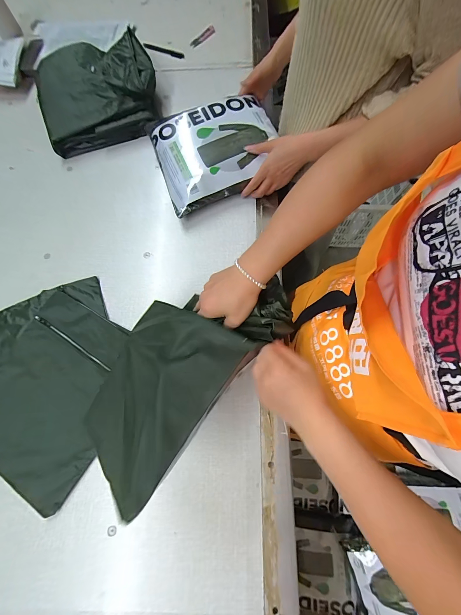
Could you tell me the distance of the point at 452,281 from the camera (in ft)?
0.556

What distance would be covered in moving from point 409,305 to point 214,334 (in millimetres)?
227

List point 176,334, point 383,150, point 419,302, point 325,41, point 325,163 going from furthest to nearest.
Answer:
point 325,41 > point 176,334 > point 325,163 > point 383,150 > point 419,302

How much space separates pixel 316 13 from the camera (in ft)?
1.247

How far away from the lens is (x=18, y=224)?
1.911 feet

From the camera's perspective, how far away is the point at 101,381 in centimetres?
46.1

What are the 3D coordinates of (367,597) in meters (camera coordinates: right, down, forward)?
(0.359, 0.758, 0.678)

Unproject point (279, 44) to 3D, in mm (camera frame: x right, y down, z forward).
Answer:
(106, -567, 556)

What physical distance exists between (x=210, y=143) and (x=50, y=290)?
1.494ft

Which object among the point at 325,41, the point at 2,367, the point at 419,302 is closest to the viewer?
the point at 419,302

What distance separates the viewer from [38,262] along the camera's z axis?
0.563 metres

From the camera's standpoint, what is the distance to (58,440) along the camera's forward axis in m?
0.449

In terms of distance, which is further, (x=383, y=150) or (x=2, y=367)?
(x=2, y=367)

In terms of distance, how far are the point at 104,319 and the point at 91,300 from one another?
52 millimetres

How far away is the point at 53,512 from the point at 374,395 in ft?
1.687

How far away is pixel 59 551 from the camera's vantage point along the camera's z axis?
403 millimetres

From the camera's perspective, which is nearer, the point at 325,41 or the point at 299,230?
the point at 299,230

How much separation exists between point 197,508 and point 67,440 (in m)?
0.250

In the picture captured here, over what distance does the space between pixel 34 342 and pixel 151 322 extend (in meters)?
0.282

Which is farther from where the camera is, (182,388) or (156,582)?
(156,582)

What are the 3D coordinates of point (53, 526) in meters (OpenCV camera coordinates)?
(-0.282, 0.348, 0.412)

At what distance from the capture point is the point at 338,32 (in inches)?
14.98

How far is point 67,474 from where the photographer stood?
0.429m
